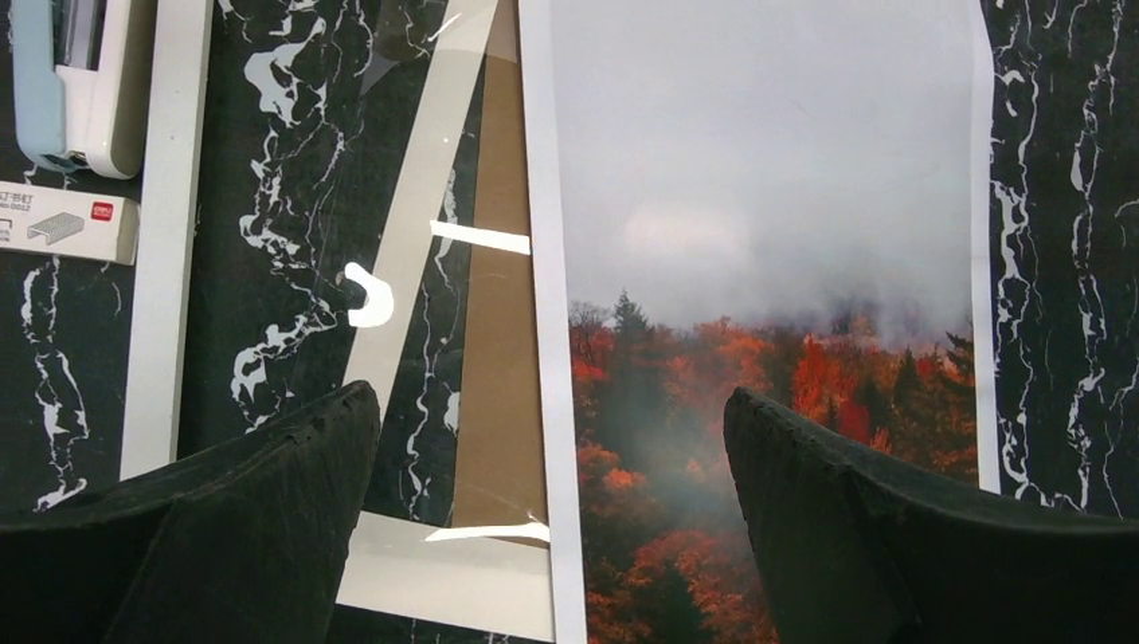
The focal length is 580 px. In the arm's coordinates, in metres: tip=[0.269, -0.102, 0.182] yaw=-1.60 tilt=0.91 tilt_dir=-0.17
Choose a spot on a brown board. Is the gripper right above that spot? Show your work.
Brown board: at (500, 336)
Where the gripper would land: (497, 365)
Gap right in the image ≈ 0.002 m
Gap up in the image ≈ 0.016 m
Image right, in the arm's axes = (cos(yaw), sin(yaw)) = (cos(-1.60), sin(-1.60)) = (-0.029, -1.000)
Image up, in the arm's axes = (-sin(yaw), cos(yaw)) = (1.000, -0.029)
Move = gap right · image right + gap up · image up = 0.002 · (-0.029, -1.000) + 0.016 · (1.000, -0.029) = (0.016, -0.002) m
New position = tip + move = (0.269, -0.102) + (0.016, -0.002) = (0.285, -0.104) m
Distance to move = √(0.016² + (-0.002)²) = 0.016 m
Lined up (within 0.02 m)? 0.016 < 0.02, so yes
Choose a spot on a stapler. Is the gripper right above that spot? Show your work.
Stapler: at (87, 81)
Where the gripper would land: (497, 365)
Gap right in the image ≈ -0.186 m
Gap up in the image ≈ 0.129 m
Image right, in the arm's axes = (cos(yaw), sin(yaw)) = (cos(-1.60), sin(-1.60)) = (-0.029, -1.000)
Image up, in the arm's axes = (-sin(yaw), cos(yaw)) = (1.000, -0.029)
Move = gap right · image right + gap up · image up = -0.186 · (-0.029, -1.000) + 0.129 · (1.000, -0.029) = (0.134, 0.182) m
New position = tip + move = (0.269, -0.102) + (0.134, 0.182) = (0.403, 0.080) m
Distance to move = √(0.134² + 0.182²) = 0.226 m
Lined up (within 0.02 m)? 0.226 ≥ 0.02, so no
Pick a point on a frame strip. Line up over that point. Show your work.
Frame strip: at (168, 242)
Where the gripper would land: (497, 365)
Gap right in the image ≈ -0.158 m
Gap up in the image ≈ 0.059 m
Image right, in the arm's axes = (cos(yaw), sin(yaw)) = (cos(-1.60), sin(-1.60)) = (-0.029, -1.000)
Image up, in the arm's axes = (-sin(yaw), cos(yaw)) = (1.000, -0.029)
Move = gap right · image right + gap up · image up = -0.158 · (-0.029, -1.000) + 0.059 · (1.000, -0.029) = (0.064, 0.156) m
New position = tip + move = (0.269, -0.102) + (0.064, 0.156) = (0.333, 0.054) m
Distance to move = √(0.064² + 0.156²) = 0.169 m
Lined up to begin with (within 0.02 m)? 0.169 ≥ 0.02, so no
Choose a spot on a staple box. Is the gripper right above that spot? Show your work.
Staple box: at (61, 222)
Where the gripper would land: (497, 365)
Gap right in the image ≈ -0.202 m
Gap up in the image ≈ 0.066 m
Image right, in the arm's axes = (cos(yaw), sin(yaw)) = (cos(-1.60), sin(-1.60)) = (-0.029, -1.000)
Image up, in the arm's axes = (-sin(yaw), cos(yaw)) = (1.000, -0.029)
Move = gap right · image right + gap up · image up = -0.202 · (-0.029, -1.000) + 0.066 · (1.000, -0.029) = (0.072, 0.200) m
New position = tip + move = (0.269, -0.102) + (0.072, 0.200) = (0.341, 0.098) m
Distance to move = √(0.072² + 0.200²) = 0.213 m
Lined up (within 0.02 m)? 0.213 ≥ 0.02, so no
